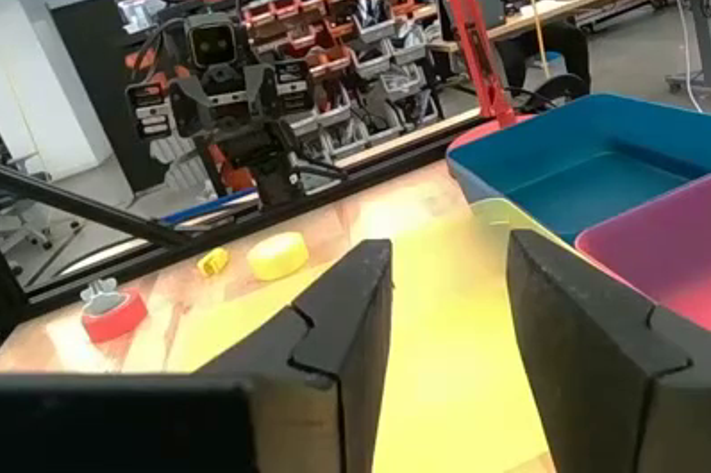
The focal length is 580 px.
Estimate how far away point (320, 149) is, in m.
2.46
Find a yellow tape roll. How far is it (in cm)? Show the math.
Position in the image: (279, 256)
Edges: (252, 269), (305, 243)
Size in pixels = √((305 - 252)² + (269 - 243)²) = 59 px
True size ≈ 6.0 cm
Distance from the camera = focal length × true size / size in pixels = 580 × 6.0 / 59 = 59.0 cm
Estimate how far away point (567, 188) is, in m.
0.58
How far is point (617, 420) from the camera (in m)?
0.07
